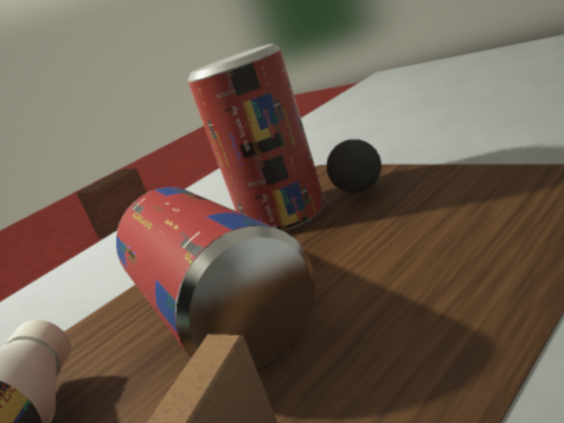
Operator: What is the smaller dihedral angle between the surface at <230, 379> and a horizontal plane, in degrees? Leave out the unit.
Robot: 90
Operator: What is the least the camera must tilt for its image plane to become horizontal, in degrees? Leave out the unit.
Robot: 68
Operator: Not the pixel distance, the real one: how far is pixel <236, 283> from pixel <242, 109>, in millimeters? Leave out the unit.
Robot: 138
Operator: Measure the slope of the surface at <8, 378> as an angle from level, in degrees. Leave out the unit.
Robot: 48
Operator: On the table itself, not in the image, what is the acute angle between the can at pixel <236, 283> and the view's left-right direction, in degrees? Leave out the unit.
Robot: 57
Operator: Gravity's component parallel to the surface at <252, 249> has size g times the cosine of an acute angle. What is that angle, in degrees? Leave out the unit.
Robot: 0
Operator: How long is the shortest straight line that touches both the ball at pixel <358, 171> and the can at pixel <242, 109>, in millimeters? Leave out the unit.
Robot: 8
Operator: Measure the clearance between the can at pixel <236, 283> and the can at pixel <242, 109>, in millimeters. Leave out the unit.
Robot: 26
